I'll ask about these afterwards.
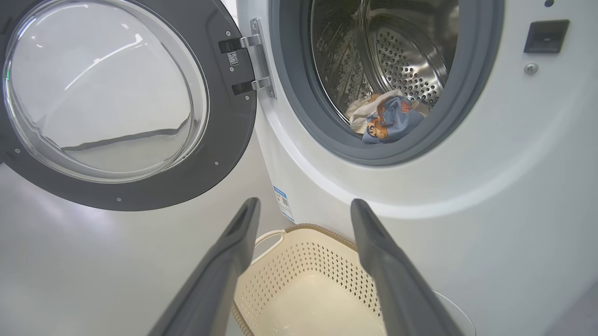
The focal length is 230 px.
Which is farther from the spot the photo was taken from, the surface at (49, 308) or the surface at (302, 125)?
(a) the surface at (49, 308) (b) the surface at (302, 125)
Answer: (a) the surface at (49, 308)
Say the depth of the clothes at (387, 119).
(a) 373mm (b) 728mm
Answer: (a) 373mm
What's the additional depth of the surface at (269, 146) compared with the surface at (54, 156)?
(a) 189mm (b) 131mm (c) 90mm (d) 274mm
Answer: (a) 189mm
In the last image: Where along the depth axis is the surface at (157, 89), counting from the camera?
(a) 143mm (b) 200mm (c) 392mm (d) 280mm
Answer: (c) 392mm
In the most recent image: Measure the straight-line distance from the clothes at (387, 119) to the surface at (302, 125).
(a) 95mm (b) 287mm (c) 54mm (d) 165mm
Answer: (d) 165mm
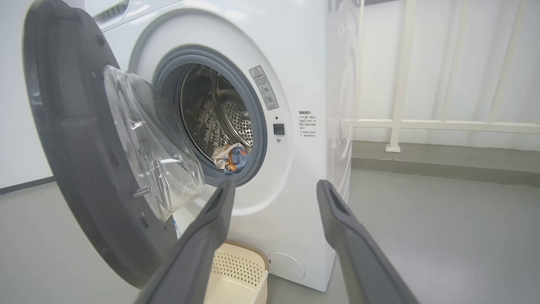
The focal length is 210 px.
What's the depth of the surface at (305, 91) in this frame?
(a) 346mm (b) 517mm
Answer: (a) 346mm
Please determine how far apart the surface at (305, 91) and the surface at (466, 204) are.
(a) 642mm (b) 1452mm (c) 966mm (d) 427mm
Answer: (c) 966mm
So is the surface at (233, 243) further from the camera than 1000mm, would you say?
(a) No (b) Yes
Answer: (a) No
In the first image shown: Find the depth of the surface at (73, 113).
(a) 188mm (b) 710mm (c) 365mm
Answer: (c) 365mm
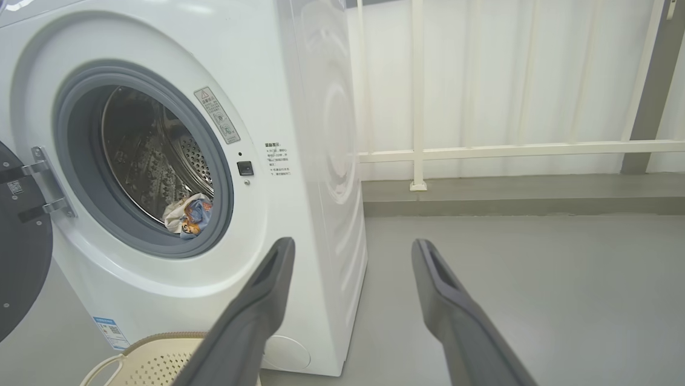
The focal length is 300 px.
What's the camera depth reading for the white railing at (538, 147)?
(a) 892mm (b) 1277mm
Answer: (b) 1277mm
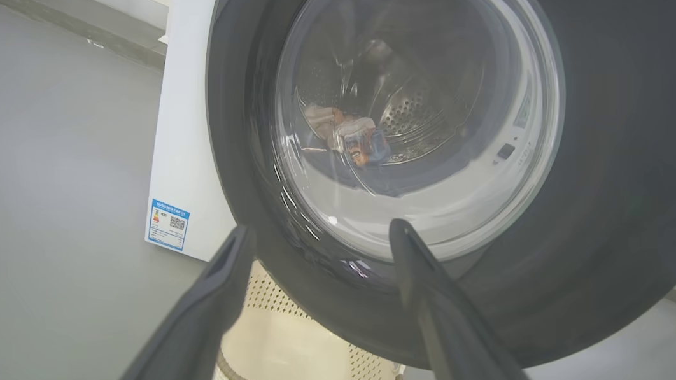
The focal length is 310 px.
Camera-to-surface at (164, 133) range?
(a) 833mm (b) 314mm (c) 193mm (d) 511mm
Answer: (d) 511mm
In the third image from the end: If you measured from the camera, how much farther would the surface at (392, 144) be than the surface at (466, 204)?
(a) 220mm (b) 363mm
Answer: (b) 363mm
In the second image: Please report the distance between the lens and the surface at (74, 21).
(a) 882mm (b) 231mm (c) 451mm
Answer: (b) 231mm
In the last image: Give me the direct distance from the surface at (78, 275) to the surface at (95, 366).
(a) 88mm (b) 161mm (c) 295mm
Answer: (b) 161mm
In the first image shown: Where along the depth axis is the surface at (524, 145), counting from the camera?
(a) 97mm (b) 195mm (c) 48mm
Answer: (b) 195mm
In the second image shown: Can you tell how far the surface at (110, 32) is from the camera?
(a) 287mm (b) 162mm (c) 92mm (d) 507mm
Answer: (d) 507mm
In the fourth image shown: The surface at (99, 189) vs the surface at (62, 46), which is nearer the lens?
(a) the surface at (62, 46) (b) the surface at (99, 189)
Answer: (b) the surface at (99, 189)
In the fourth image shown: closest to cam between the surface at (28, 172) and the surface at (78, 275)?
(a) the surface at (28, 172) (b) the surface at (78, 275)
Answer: (b) the surface at (78, 275)
